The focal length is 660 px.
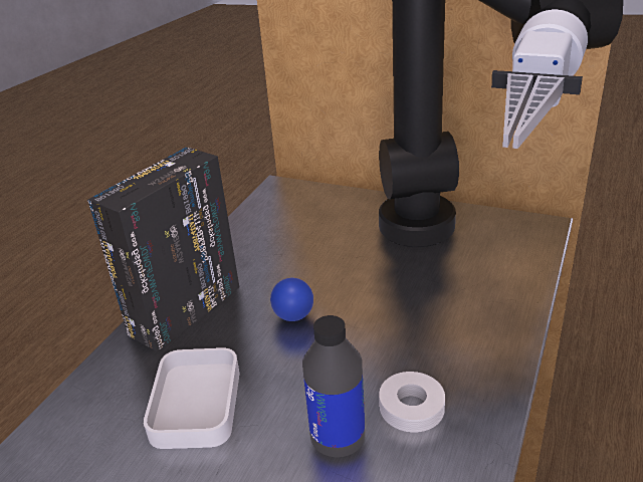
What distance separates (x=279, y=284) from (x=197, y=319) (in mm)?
128

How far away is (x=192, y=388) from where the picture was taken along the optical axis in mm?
775

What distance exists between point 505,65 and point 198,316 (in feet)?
1.915

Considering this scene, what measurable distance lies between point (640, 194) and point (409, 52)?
2.023m

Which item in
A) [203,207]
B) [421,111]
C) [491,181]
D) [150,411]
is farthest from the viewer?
[491,181]

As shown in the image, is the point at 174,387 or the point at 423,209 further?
the point at 423,209

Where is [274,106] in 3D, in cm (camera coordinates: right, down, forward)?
(-8.5, -24.4, 120.1)

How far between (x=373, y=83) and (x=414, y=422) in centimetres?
60.5

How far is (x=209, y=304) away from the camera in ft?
2.936

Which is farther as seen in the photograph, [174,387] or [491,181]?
[491,181]

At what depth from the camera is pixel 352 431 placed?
26.34 inches

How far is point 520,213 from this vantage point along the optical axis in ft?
3.466

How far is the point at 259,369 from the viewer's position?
0.799m

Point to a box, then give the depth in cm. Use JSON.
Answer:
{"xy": [167, 245], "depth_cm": 79.7}

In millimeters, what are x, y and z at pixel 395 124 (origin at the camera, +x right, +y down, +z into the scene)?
(104, -165, 939)

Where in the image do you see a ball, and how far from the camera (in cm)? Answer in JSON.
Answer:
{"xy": [291, 299], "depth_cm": 83.5}

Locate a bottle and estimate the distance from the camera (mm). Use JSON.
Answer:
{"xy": [334, 390], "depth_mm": 631}

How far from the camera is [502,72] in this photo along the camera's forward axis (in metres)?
0.704

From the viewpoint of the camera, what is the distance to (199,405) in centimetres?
75.2

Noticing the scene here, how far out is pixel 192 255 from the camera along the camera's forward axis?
2.753 feet
